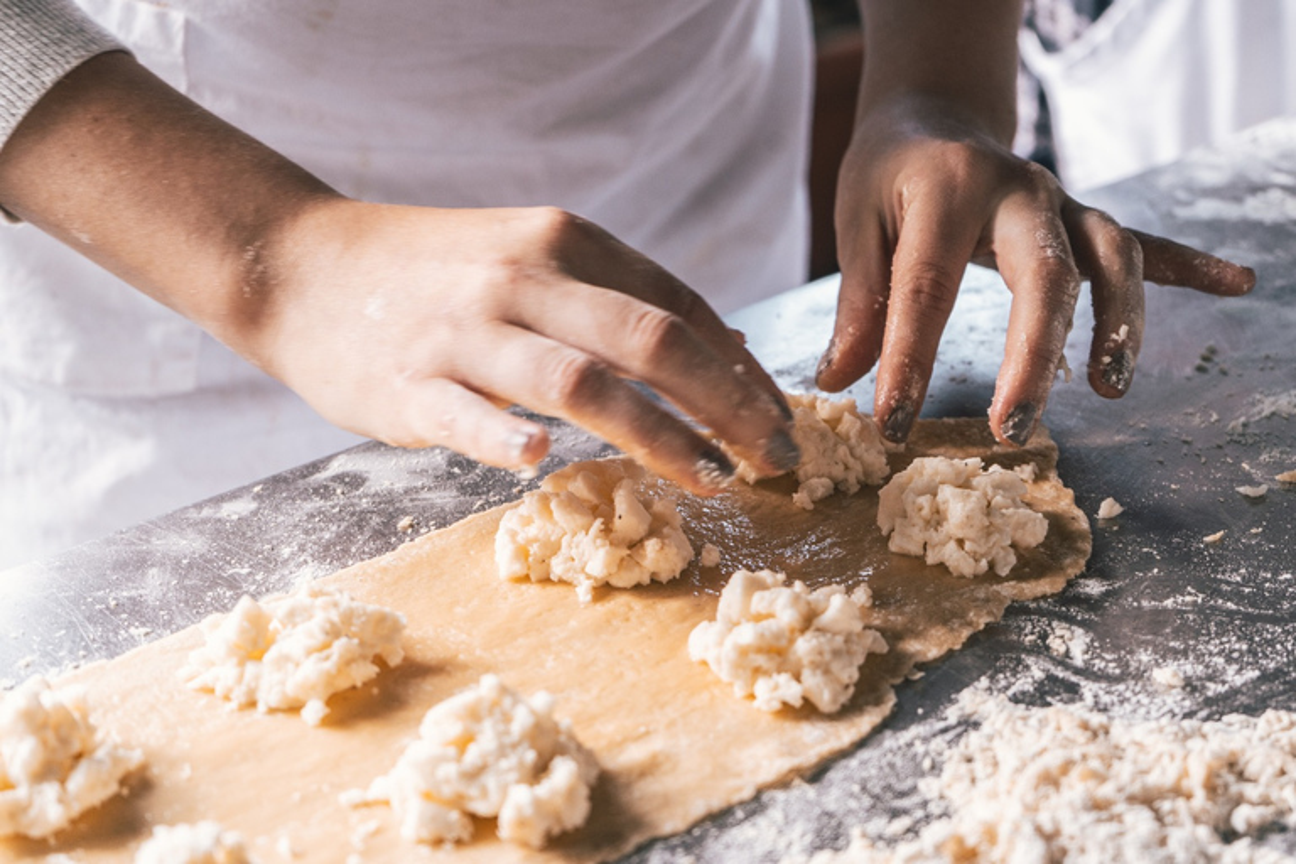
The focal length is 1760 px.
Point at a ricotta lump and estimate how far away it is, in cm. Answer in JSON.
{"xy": [490, 770], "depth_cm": 43.1}
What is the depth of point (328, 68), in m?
0.625
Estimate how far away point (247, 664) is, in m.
0.475
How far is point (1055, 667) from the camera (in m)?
0.479
